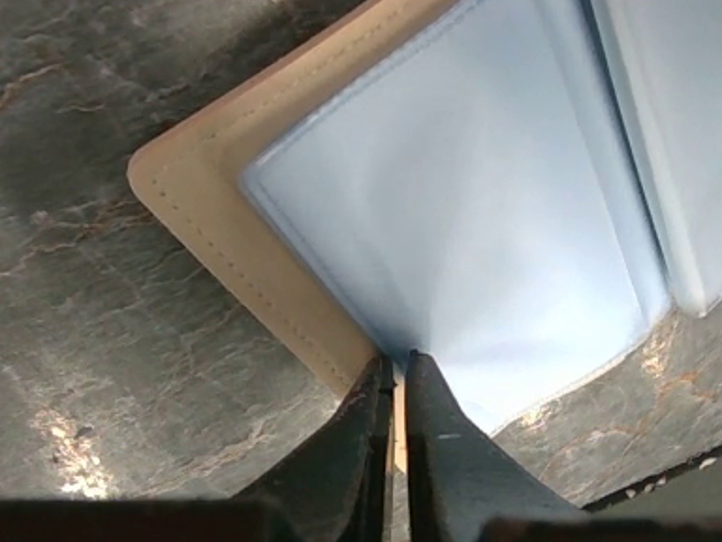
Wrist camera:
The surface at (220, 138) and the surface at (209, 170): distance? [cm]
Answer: 0.5 cm.
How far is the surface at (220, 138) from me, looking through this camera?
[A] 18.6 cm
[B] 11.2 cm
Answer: B
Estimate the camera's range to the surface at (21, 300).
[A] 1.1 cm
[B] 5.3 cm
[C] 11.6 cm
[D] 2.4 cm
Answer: C
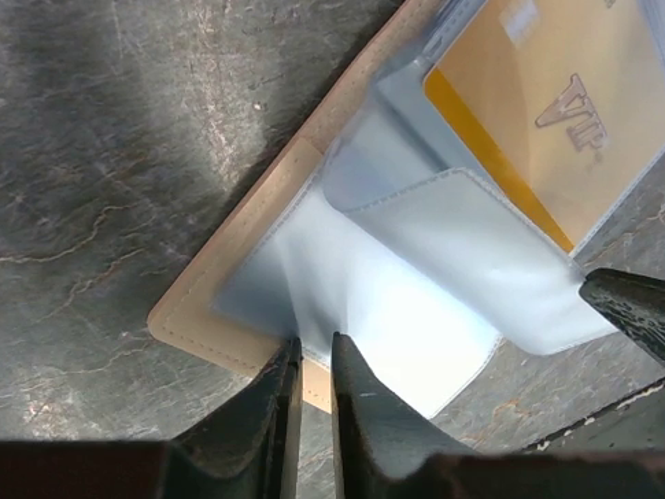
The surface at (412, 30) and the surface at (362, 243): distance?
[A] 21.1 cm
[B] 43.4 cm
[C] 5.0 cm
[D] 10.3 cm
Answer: C
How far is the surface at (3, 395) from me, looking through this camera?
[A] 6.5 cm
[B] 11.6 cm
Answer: B
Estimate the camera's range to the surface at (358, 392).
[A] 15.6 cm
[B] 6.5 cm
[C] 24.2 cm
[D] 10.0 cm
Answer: D
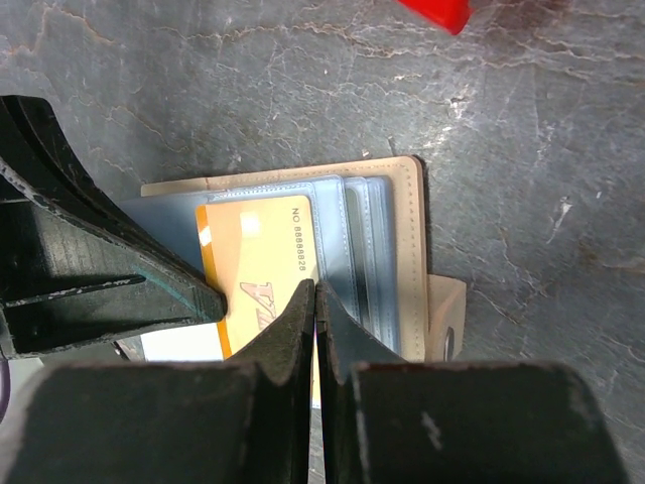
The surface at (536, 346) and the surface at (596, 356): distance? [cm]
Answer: 1.5 cm.
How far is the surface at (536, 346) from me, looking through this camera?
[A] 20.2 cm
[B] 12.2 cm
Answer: B
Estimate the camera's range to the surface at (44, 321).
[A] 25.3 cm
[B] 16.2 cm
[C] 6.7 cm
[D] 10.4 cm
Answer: B
